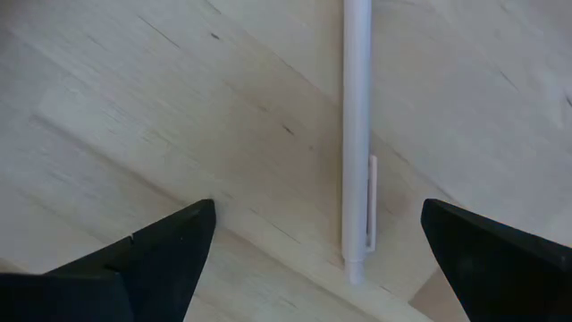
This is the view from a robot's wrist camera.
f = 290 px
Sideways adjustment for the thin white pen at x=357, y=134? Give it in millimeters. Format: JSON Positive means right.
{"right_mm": 14}
